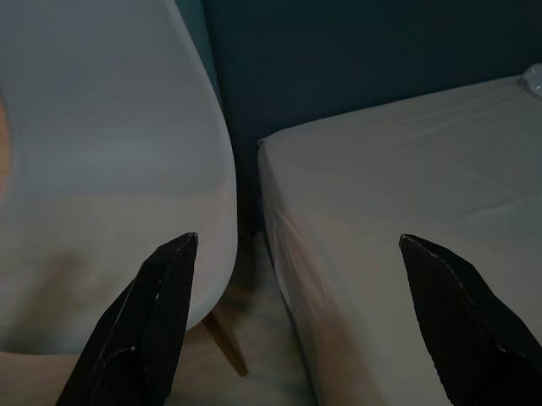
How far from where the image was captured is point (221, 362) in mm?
854

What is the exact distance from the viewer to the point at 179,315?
3.60 inches

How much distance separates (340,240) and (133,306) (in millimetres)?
487

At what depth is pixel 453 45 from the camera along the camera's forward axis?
804 mm

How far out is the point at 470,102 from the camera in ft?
2.717

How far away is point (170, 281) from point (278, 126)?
0.782 meters

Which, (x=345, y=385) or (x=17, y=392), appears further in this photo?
(x=17, y=392)

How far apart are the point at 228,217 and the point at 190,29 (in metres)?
0.328

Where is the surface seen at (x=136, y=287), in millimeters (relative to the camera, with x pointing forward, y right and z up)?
(78, -31, -20)

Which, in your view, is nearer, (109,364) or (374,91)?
(109,364)

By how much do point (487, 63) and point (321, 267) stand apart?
0.723 metres

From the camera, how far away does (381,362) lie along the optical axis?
39.5 centimetres

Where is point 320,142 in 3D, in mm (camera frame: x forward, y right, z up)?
(783, 111, 127)

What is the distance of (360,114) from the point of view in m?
0.836

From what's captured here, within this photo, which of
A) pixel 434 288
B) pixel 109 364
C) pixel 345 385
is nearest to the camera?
pixel 109 364

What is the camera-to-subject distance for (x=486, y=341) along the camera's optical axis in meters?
0.068

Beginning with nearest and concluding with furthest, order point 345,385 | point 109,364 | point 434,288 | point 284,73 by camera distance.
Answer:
point 109,364
point 434,288
point 345,385
point 284,73

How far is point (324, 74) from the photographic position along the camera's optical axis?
2.598ft

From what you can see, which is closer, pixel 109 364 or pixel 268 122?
pixel 109 364

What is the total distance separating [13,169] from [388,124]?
772mm

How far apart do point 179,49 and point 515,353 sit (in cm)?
62.9

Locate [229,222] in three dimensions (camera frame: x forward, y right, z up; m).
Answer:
(0.566, -0.068, -0.040)

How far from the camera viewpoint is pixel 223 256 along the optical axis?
0.534 meters
